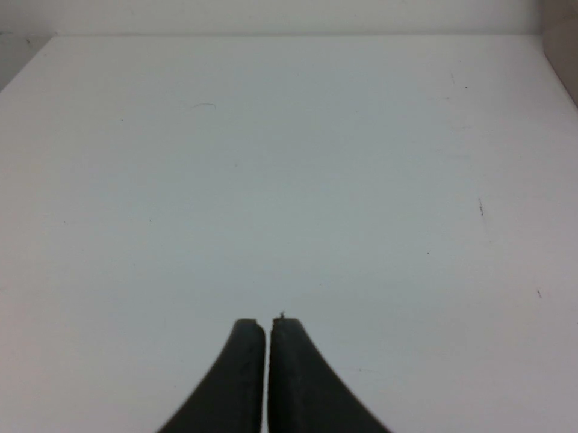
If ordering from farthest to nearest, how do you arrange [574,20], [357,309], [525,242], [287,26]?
[287,26]
[574,20]
[525,242]
[357,309]

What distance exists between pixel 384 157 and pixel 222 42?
24.7cm

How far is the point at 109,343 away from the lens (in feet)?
0.92

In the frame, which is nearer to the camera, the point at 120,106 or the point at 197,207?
the point at 197,207

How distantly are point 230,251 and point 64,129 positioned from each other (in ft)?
0.67

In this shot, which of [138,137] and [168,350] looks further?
[138,137]

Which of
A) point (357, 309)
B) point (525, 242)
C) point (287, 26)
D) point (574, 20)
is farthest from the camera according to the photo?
point (287, 26)

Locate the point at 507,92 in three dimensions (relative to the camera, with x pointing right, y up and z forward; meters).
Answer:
(0.181, 0.103, 0.468)

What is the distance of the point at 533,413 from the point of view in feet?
0.83

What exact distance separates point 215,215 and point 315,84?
0.19 m

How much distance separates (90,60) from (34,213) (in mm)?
232

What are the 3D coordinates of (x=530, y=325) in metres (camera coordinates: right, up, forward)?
(0.124, -0.057, 0.290)

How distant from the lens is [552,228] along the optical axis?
34.4cm

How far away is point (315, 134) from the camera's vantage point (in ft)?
1.40

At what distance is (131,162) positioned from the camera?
40.3 cm

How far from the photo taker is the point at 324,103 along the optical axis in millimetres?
463

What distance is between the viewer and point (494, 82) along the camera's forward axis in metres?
0.48

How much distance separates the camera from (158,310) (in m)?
0.30

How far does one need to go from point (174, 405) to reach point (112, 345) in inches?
2.00

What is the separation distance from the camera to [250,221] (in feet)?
1.16

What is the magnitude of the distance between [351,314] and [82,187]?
0.21 m

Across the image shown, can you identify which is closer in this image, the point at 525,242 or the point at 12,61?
the point at 525,242

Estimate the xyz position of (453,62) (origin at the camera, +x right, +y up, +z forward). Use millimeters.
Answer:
(149, 141, 512)
